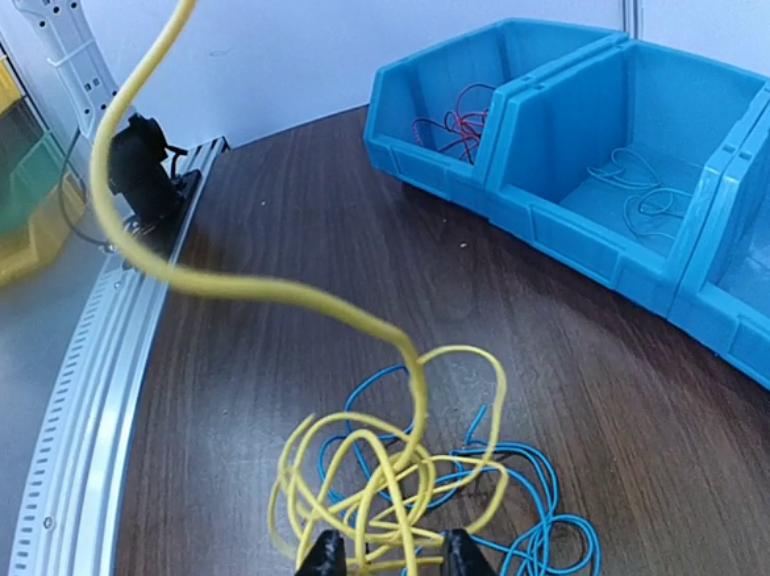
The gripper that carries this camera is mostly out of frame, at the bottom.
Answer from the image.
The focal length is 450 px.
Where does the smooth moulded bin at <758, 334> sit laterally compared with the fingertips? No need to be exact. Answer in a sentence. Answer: Lining my fingers up with the smooth moulded bin at <758, 334> takes a sideways move of 20 cm to the right.
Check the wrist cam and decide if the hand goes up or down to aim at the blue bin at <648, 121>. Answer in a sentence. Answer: In my own camera frame, to point at the blue bin at <648, 121> I have to go up.
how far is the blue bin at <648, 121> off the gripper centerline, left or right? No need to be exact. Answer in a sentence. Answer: Centering the tool tip on the blue bin at <648, 121> calls for a sideways translation of 26 cm to the right.
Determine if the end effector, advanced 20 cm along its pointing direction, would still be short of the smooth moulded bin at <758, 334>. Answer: no
